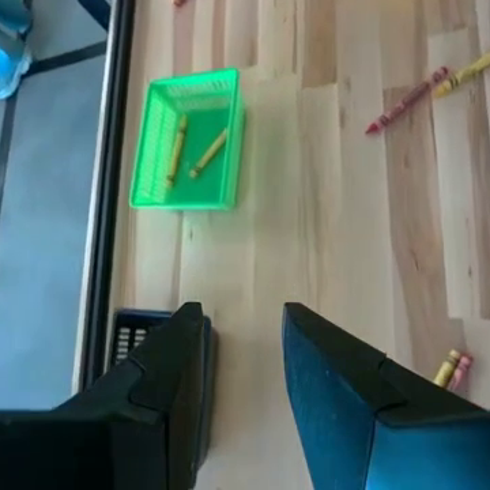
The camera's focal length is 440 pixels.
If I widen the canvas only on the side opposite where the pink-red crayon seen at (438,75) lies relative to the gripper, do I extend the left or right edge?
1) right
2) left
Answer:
2) left
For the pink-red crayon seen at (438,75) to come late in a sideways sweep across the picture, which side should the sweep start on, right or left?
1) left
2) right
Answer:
1) left
